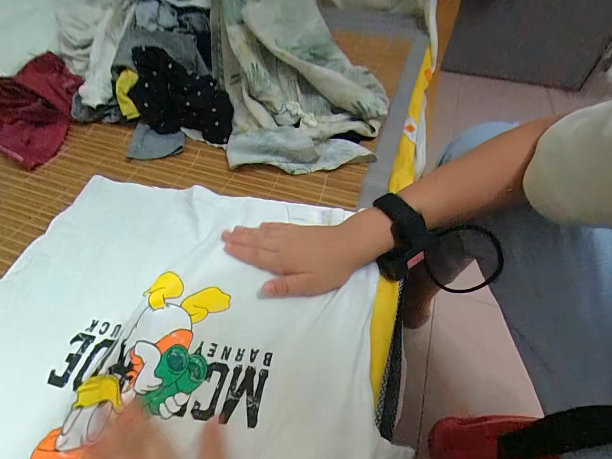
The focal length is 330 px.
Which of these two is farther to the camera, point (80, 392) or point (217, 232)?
point (217, 232)

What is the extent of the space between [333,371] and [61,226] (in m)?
0.363

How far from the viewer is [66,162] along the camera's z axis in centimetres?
50.4

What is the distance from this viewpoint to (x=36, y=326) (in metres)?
0.326

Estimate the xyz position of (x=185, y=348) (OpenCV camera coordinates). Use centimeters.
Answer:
(-11.6, 11.5, 31.8)

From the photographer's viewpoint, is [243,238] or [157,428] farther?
[243,238]

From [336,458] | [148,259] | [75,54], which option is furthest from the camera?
[75,54]

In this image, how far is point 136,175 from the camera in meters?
0.483

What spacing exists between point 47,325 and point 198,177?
255mm

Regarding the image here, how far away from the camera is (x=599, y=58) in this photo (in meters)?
1.484

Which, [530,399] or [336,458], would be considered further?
[530,399]

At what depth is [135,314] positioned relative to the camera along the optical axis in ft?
1.121

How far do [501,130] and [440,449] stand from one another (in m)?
0.521

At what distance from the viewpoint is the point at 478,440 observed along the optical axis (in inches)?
21.50

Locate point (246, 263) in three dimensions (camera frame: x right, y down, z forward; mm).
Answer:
(-69, 39, 380)

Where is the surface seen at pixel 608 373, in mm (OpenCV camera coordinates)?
(270, 128, 293)

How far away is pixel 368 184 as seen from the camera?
0.475 m

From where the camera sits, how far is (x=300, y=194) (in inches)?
18.52

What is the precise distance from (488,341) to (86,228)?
0.786 m

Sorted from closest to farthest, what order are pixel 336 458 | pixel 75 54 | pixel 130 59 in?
pixel 336 458 → pixel 130 59 → pixel 75 54

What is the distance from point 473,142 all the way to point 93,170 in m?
0.543

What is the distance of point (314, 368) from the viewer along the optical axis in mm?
310

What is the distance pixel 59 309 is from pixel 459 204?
427 millimetres
